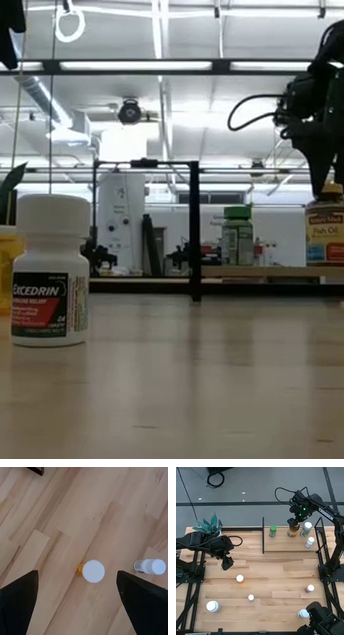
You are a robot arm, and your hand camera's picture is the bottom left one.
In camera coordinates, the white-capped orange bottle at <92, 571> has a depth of 299 mm.
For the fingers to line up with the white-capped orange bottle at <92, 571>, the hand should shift 40 mm right.
